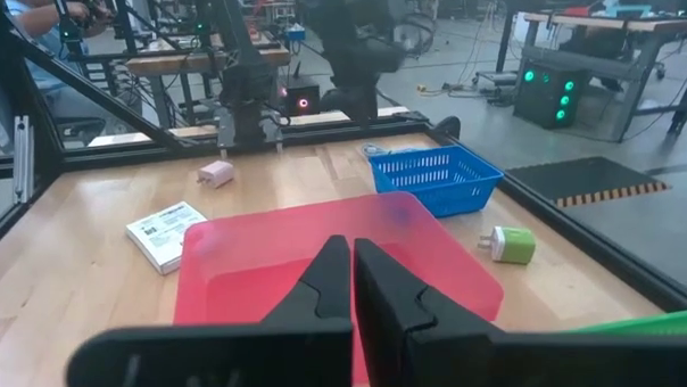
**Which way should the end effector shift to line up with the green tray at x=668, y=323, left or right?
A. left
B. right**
B

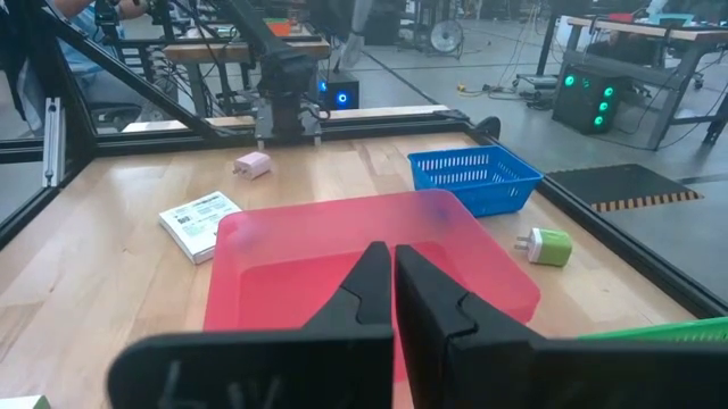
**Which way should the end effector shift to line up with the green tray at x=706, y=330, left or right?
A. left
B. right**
B

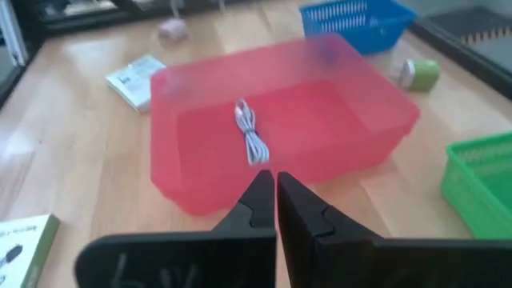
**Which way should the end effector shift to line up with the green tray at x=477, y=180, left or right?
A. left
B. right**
B

